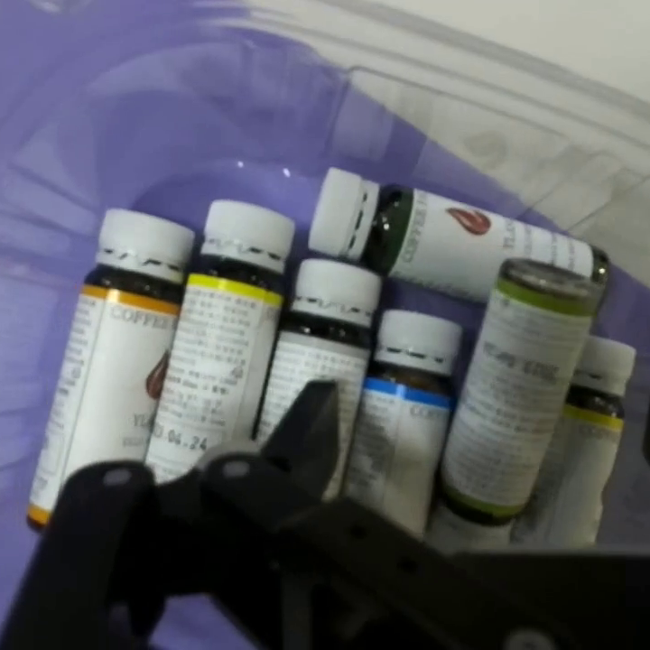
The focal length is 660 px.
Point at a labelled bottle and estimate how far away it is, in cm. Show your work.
Location: (115, 364)
Endpoints: (62, 364), (161, 388)
Size in pixels = sqrt((161 - 62)^2 + (388 - 364)^2) = 102 px
Physical size ≈ 2.3 cm
Depth = focal length * physical size / size in pixels = 660 * 2.3 / 102 = 14.9 cm
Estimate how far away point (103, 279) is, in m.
0.155
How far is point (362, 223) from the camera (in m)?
0.169
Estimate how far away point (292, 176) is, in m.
0.183
